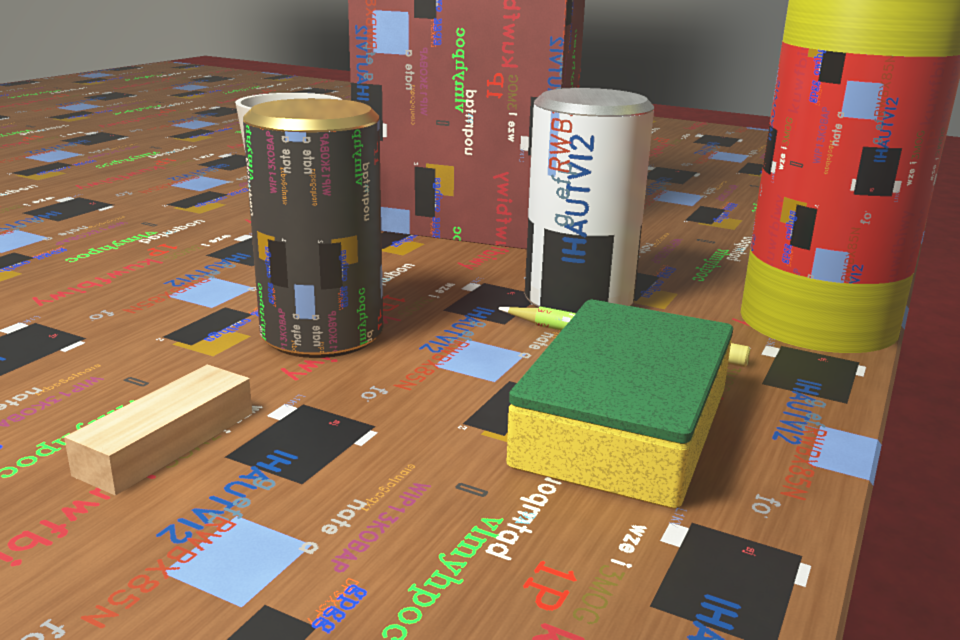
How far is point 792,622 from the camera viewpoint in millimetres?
289

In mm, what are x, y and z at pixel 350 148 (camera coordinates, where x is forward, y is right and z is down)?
(419, -61, -81)

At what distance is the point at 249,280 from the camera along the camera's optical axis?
55.6cm

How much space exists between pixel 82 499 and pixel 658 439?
221 mm

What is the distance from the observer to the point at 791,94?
1.494 ft

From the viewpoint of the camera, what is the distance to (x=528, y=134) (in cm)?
59.3

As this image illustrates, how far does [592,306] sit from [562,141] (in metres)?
0.096

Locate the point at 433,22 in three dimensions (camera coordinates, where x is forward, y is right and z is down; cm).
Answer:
(58.4, -3.1, -19.6)

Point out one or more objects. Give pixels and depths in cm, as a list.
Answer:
- can [316, 224]: 42.5 cm
- sponge [621, 401]: 34.9 cm

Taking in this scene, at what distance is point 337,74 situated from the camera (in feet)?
18.404

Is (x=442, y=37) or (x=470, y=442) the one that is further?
(x=442, y=37)

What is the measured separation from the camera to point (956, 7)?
414 millimetres

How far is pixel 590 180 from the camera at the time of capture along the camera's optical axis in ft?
1.561

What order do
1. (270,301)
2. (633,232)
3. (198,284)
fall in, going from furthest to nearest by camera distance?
(198,284) → (633,232) → (270,301)

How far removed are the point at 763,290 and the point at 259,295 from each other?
0.900 feet

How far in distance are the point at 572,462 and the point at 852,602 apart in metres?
1.054

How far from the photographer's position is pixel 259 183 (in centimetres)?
42.6

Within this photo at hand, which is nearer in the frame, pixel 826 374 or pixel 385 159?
pixel 826 374
